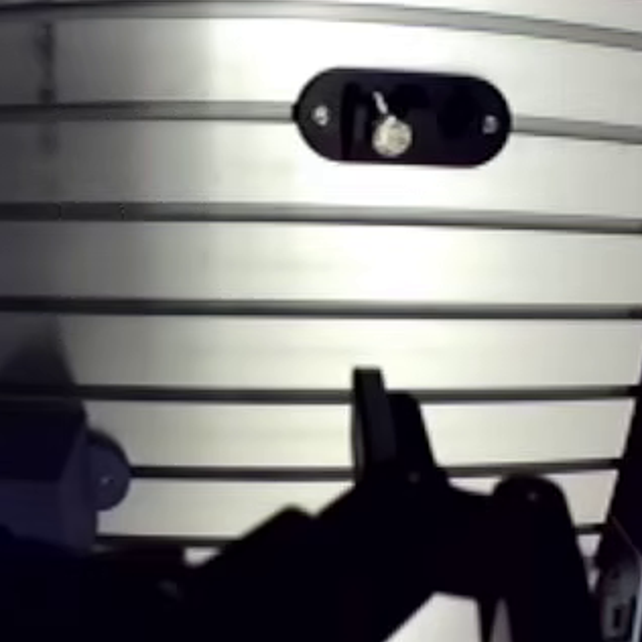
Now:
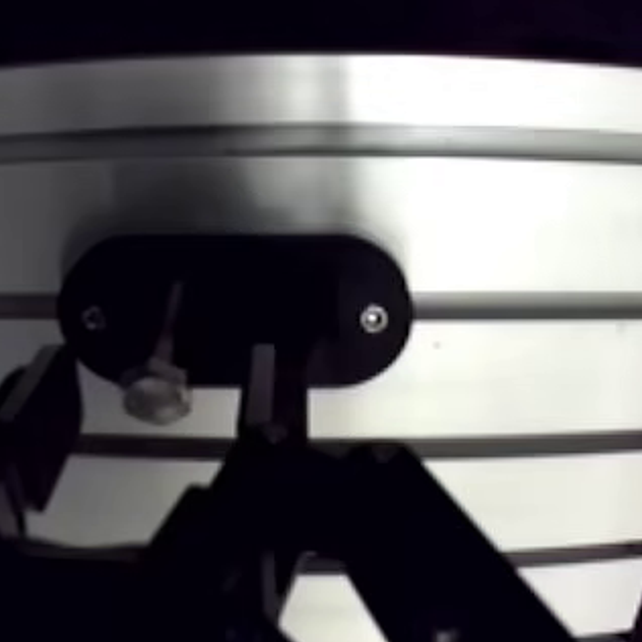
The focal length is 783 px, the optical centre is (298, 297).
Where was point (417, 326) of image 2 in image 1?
[510, 133]
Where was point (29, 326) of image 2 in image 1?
[264, 126]
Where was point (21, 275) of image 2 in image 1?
[263, 90]
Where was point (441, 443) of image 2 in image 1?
[519, 215]
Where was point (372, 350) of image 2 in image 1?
[486, 144]
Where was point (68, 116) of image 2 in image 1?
out of view
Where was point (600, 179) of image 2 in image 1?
[610, 57]
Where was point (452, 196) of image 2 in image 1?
[529, 59]
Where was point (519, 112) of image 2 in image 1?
[566, 14]
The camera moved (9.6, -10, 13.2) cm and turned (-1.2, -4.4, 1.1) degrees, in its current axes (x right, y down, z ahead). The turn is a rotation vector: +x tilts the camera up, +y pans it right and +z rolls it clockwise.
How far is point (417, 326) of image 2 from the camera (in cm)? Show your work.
Match in image 1: (510, 133)
Lens distortion: too large to triangulate
Depth by eye ≈ 23.4 cm
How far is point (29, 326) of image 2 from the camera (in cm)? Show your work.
Match in image 1: (264, 126)
Lens distortion: too large to triangulate
Depth by eye ≈ 23.9 cm
